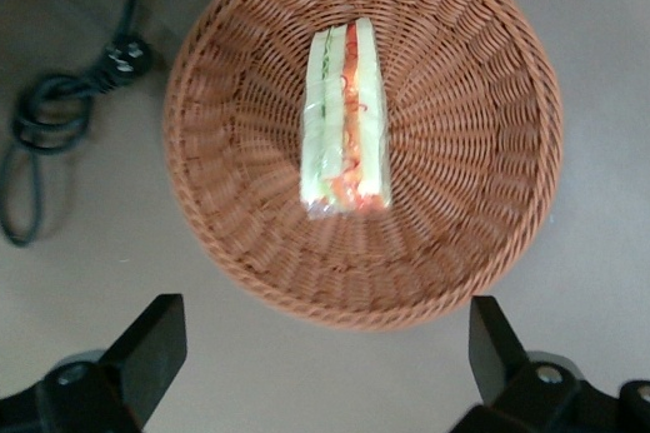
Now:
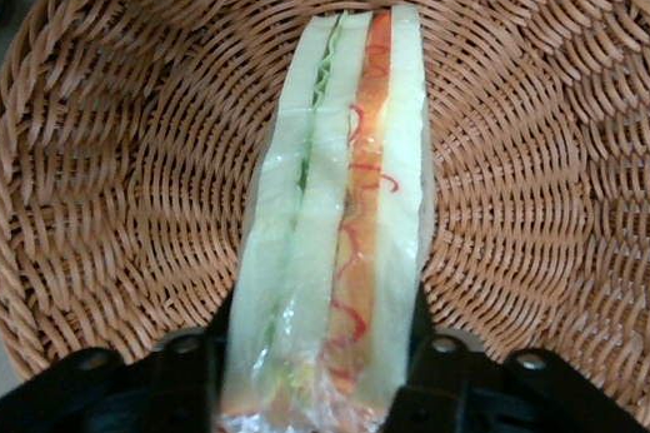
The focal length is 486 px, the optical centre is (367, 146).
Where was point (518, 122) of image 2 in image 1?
[441, 69]
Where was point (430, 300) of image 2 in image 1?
[408, 179]
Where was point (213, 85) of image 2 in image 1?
[268, 80]
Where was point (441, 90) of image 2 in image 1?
[395, 59]
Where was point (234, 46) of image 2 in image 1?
[276, 56]
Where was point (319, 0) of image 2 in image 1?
[318, 22]
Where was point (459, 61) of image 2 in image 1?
[401, 41]
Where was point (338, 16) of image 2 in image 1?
[329, 30]
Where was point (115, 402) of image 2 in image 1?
on the gripper
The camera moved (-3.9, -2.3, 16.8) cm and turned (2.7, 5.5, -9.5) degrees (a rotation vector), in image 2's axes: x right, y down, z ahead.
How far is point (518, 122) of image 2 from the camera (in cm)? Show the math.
Same point in image 1: (441, 69)
Lens distortion: small
With the camera's turn undone = (441, 69) rotated by (-2.7, -5.5, 9.5) degrees = (403, 102)
Disparity in x = 403 − 518 = -115 px
Pixels from centre = 403 − 367 = 36 px
Depth = (focal length × move right − pixels from centre × move ahead) / disparity = (486 × (-3.9) − 36 × 16.8) / (-115) = (-1895.4 − 604.8) / (-115) = -2500.2 / (-115) = 21.7 cm
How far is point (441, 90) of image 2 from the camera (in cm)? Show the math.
Same point in image 1: (395, 59)
Lens distortion: small
With the camera's turn undone = (395, 59) rotated by (-2.7, -5.5, 9.5) degrees = (360, 84)
Disparity in x = 360 − 441 = -81 px
Pixels from centre = 360 − 367 = -7 px
Depth = (focal length × move right − pixels from centre × move ahead) / disparity = (486 × (-3.9) − (-7) × 16.8) / (-81) = (-1895.4 − (-117.6)) / (-81) = -1777.8 / (-81) = 21.9 cm
